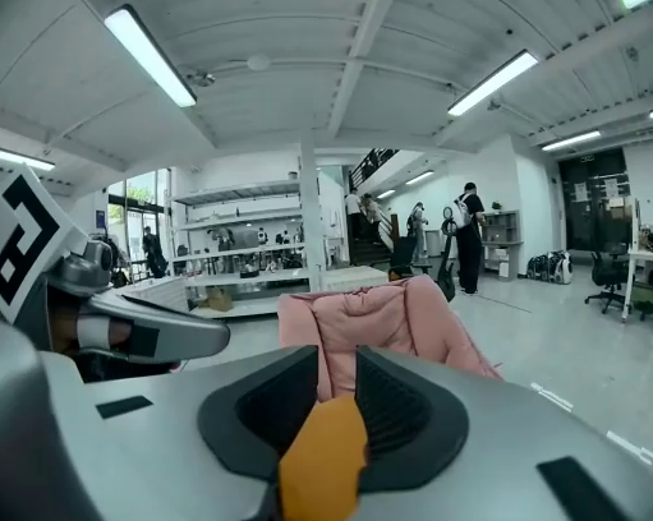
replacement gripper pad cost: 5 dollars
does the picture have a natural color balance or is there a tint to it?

it has a cool greenish tint, with the whites and greys leaning teal.

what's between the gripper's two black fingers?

an orange-yellow piece

Between the surface at 185,120 and the pink chair at pixel 373,313, what's closest to the camera?

pink chair at pixel 373,313

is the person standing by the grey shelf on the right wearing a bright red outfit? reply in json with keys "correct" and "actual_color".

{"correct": false, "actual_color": "black"}

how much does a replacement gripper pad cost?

5 dollars

